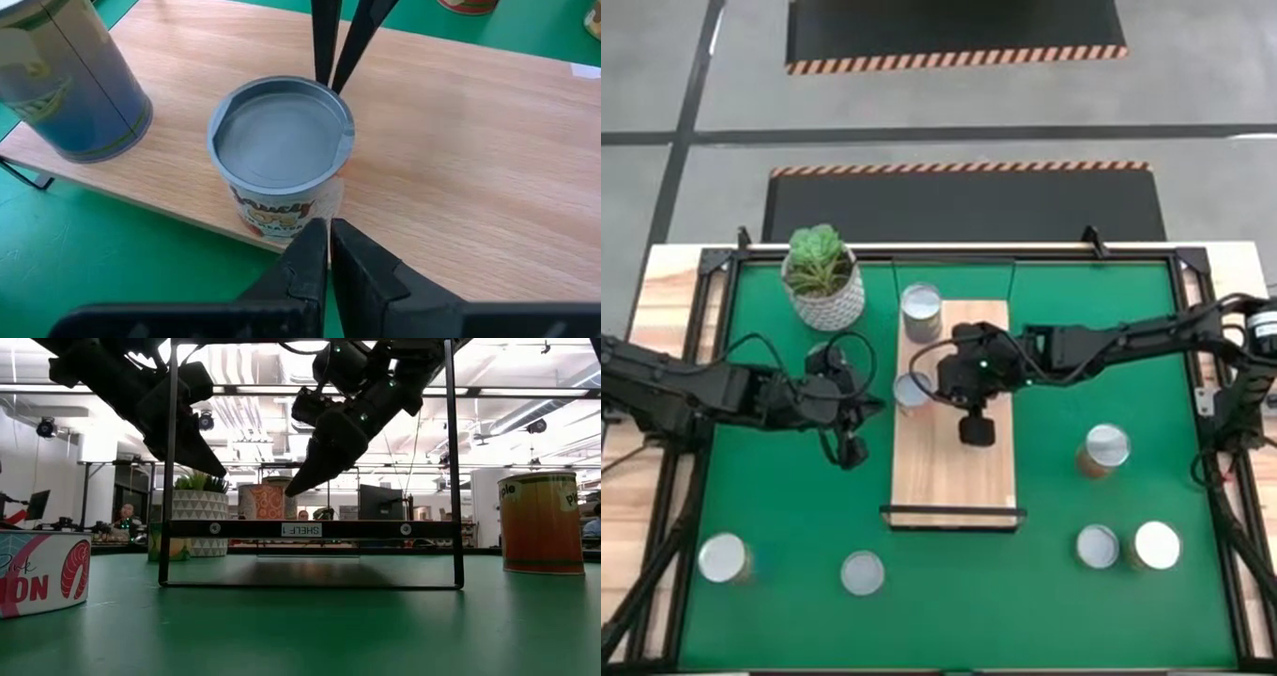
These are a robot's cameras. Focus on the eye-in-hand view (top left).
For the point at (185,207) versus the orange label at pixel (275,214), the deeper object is the point at (185,207).
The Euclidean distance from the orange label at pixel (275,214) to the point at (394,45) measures 0.180 m.
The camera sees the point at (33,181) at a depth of 0.249 m.
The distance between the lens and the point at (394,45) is 0.256 m.
